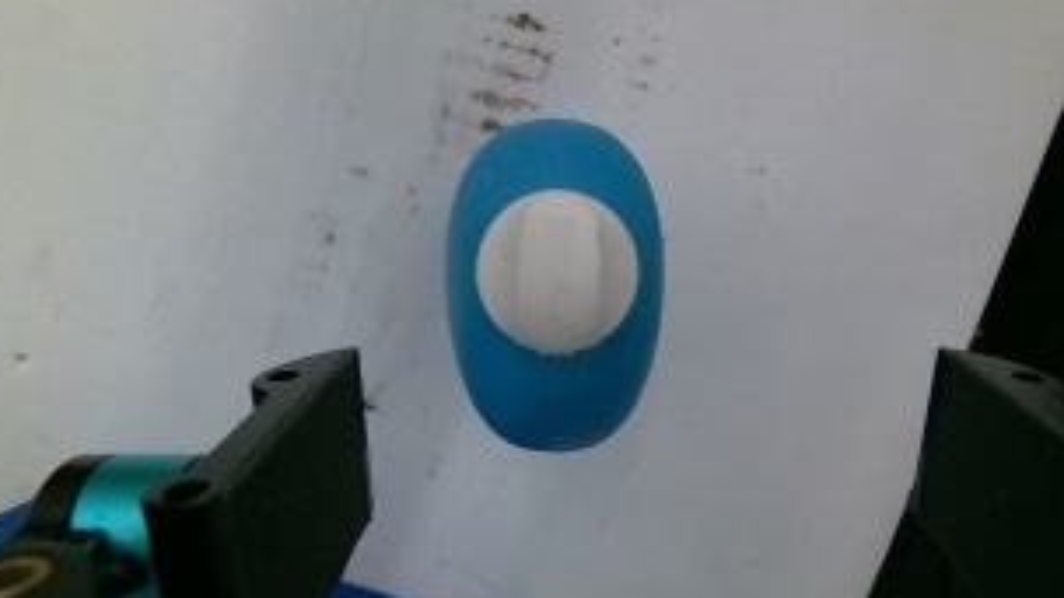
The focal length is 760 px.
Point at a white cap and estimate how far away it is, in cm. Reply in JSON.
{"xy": [558, 260], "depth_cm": 14.5}
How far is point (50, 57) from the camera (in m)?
0.32
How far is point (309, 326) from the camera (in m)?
0.34
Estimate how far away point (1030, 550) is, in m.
0.08
